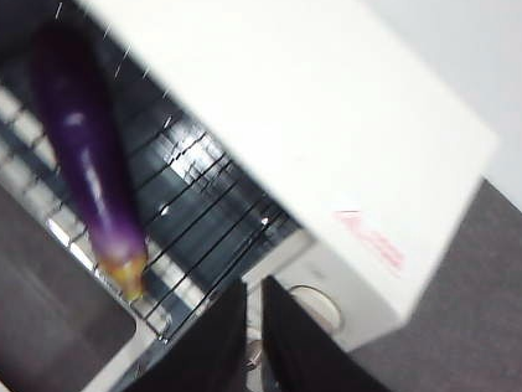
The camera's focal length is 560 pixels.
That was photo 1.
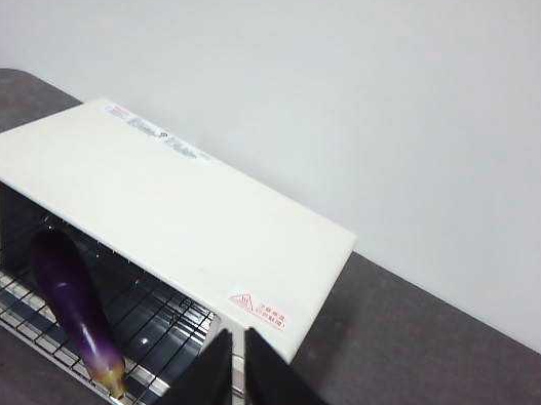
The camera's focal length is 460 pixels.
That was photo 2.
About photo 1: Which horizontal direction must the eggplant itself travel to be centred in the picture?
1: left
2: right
2: right
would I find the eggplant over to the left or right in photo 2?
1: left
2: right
1: left
